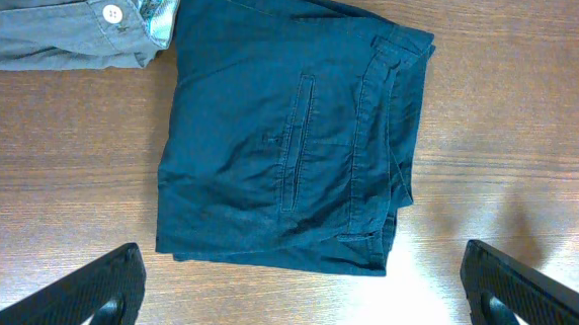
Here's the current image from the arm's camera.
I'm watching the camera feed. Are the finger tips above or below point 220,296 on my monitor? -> above
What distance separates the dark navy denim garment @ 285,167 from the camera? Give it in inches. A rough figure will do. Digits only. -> 13
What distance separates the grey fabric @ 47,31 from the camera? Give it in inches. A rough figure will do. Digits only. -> 11
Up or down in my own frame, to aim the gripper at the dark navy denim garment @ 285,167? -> down
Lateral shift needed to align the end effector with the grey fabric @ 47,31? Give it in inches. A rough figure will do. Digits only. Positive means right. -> -9
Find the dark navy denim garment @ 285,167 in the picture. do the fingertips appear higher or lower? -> lower
